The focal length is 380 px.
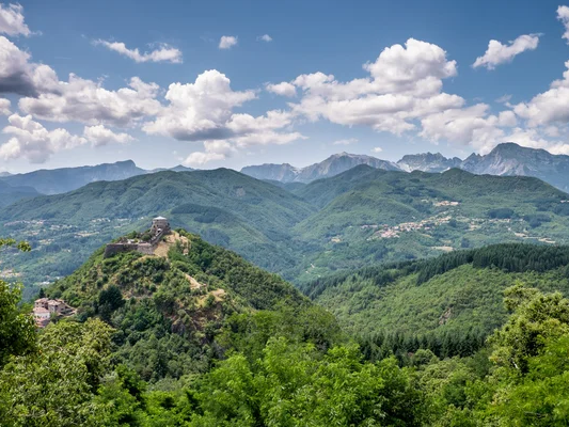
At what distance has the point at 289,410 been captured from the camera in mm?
22902

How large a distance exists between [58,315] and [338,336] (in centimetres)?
5846

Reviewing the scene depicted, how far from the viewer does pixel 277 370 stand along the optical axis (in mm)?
28844

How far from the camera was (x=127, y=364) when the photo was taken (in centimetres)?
6543

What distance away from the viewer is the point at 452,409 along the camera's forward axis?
104 feet

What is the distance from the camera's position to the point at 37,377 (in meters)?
18.8

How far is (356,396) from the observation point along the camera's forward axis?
20972mm

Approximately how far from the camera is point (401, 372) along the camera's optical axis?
2487 cm

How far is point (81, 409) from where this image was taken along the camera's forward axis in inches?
754

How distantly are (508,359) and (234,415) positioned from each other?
2948 centimetres

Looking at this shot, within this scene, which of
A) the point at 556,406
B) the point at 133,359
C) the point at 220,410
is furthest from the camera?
the point at 133,359

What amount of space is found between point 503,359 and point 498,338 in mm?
4022

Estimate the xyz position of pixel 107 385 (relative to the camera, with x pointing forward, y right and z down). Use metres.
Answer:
(35.51, -16.34, 15.96)

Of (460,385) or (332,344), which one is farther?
(332,344)

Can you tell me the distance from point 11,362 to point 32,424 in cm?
374

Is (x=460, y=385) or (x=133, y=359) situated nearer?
(x=460, y=385)

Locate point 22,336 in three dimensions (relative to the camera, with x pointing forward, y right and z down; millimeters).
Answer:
(17611, -11875, 5619)

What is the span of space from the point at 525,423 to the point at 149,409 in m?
31.9

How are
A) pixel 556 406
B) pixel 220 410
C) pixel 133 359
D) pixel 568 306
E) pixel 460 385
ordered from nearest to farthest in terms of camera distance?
pixel 556 406
pixel 220 410
pixel 568 306
pixel 460 385
pixel 133 359

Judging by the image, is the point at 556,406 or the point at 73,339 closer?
the point at 556,406

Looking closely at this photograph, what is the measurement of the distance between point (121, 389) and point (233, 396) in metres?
15.1

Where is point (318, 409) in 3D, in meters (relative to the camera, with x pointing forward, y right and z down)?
(20.35, 1.86, 10.60)

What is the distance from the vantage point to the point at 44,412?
1834 cm
